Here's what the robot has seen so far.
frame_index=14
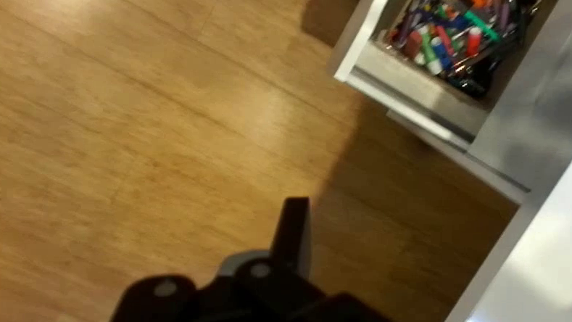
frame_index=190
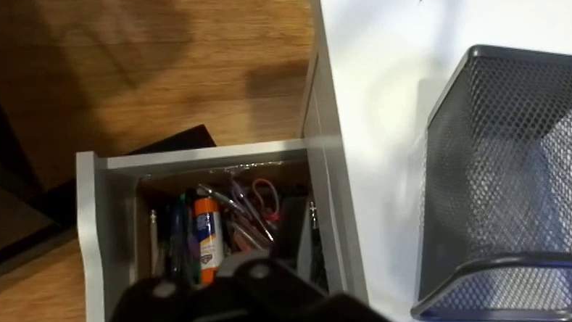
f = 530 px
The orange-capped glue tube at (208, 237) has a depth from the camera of 61.1 centimetres.
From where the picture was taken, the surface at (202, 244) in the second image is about 60.9 centimetres away.
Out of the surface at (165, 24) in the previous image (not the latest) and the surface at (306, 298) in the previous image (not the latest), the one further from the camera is the surface at (165, 24) in the previous image (not the latest).
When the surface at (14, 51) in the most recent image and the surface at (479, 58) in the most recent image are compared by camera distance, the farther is the surface at (14, 51) in the most recent image.
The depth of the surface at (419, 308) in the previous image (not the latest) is 137.1 centimetres.
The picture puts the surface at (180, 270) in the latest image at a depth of 59.9 centimetres.
